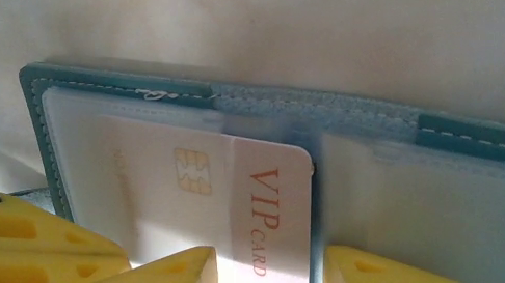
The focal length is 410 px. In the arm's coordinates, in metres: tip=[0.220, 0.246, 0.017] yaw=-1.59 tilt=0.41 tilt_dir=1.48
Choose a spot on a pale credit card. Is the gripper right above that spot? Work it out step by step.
Pale credit card: pixel (233, 194)
Where the gripper would land: (278, 254)
Error right in the image: about -0.011 m
Error up in the image: about 0.014 m
Image right, in the arm's axes = (cos(yaw), sin(yaw)) = (cos(-1.59), sin(-1.59)) = (-0.019, -1.000)
Image up, in the arm's axes = (-sin(yaw), cos(yaw)) = (1.000, -0.019)
Move = error right * image right + error up * image up = -0.011 * (-0.019, -1.000) + 0.014 * (1.000, -0.019) = (0.014, 0.011) m
Goal = tip + move = (0.220, 0.246) + (0.014, 0.011) = (0.234, 0.257) m
Length of the move = sqrt(0.014^2 + 0.011^2) = 0.018 m
Lined up (within 0.02 m)? 0.018 < 0.02, so yes
